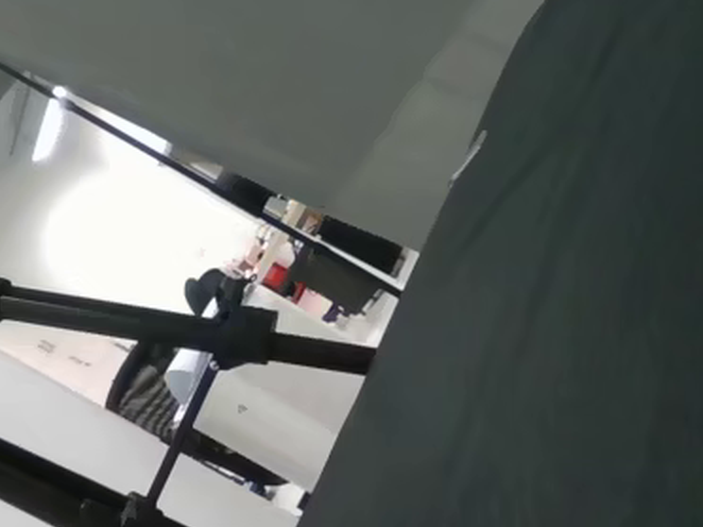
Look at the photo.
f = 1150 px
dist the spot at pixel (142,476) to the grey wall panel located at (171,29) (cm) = 128.6
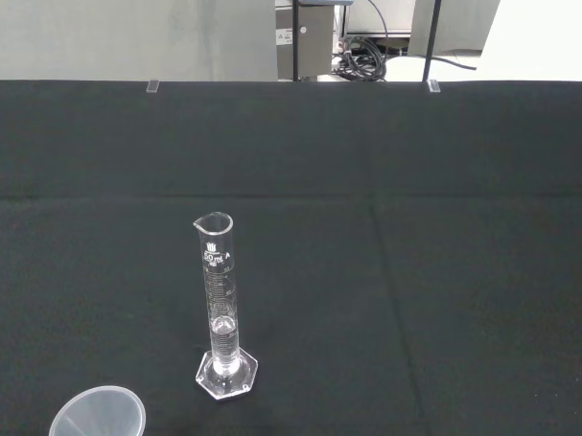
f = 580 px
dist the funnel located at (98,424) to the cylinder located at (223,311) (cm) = 13.3
